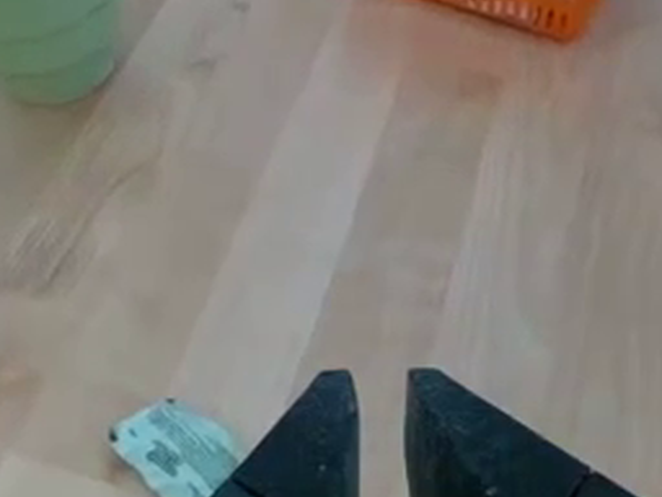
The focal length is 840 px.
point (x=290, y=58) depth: 16.9 inches
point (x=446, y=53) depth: 17.0 inches
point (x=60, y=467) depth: 11.7 inches
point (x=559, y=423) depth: 12.2 inches
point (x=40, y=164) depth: 15.2 inches
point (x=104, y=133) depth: 15.7 inches
